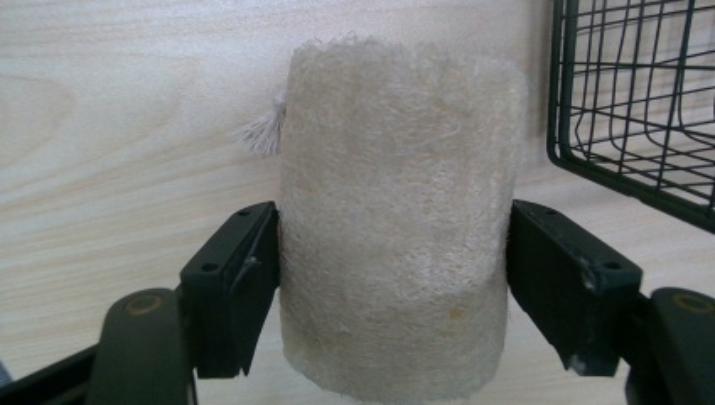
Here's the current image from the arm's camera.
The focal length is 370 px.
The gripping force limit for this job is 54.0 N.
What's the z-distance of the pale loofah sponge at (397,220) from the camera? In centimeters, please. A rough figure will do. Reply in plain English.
I'd estimate 7 centimetres.

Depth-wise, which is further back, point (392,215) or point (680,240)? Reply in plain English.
Point (680,240) sits farther back.

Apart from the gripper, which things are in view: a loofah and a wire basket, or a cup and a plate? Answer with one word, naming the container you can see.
Basket

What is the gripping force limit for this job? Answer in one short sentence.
The gripping force limit is 54.0 N.

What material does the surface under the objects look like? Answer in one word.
Wood

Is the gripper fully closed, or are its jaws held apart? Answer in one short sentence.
The gripper's jaws are held apart, with an object between them.

